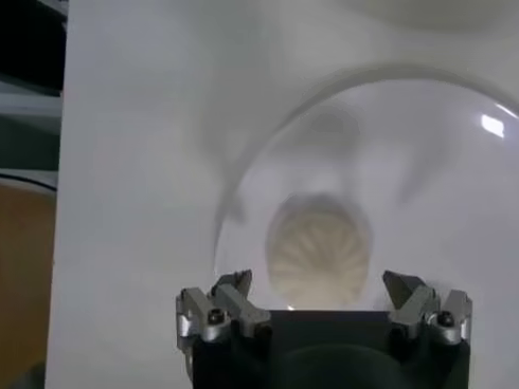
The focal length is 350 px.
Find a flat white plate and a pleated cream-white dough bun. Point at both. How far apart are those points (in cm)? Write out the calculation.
Flat white plate: at (511, 200), depth ~ 30.2 cm
Pleated cream-white dough bun: at (318, 253), depth ~ 28.6 cm
Offset in the image plane ~ 17.3 cm
Depth offset = 30.2 - 28.6 = 1.6 cm
Straight-line distance = sqrt(offset in the image plane**2 + depth offset**2) = sqrt(17.3**2 + 1.6**2) = 17.4 cm
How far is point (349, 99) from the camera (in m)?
0.282
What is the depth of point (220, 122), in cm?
29.2
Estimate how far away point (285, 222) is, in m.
0.285
